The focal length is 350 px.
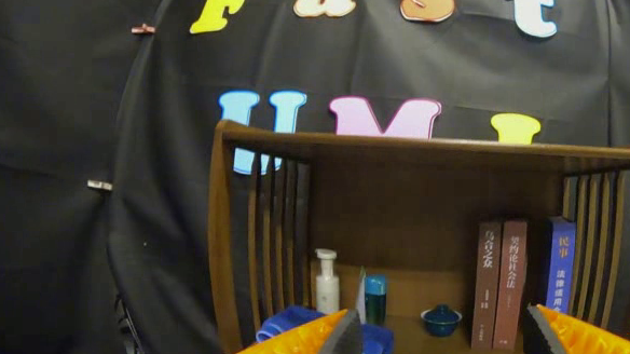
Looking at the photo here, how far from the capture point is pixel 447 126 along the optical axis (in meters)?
1.06

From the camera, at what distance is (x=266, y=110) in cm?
116.8

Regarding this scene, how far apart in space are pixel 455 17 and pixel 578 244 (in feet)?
3.40

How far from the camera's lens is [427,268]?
661mm

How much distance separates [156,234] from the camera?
1222mm

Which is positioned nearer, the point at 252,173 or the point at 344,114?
the point at 252,173

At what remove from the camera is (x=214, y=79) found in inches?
48.35

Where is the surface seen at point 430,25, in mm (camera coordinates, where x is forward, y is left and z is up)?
(1115, -377, 630)

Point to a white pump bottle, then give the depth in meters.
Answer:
(327, 281), 0.600 meters

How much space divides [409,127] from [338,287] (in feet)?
2.23

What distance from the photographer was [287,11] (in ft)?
4.03

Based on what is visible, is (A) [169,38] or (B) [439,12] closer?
(B) [439,12]

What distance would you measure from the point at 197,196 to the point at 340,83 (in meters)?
0.65

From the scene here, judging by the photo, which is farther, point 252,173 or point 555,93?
point 555,93

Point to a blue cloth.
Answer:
[369,353]

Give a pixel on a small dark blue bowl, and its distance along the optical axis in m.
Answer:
(441, 321), 0.544 m

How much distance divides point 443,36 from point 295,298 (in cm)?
106.3

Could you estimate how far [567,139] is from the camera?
3.112ft

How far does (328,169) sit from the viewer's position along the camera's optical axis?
0.74 meters

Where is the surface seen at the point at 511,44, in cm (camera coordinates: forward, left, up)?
(103.5, -66.5, 55.5)

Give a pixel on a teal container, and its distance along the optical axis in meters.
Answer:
(373, 300), 0.569 meters
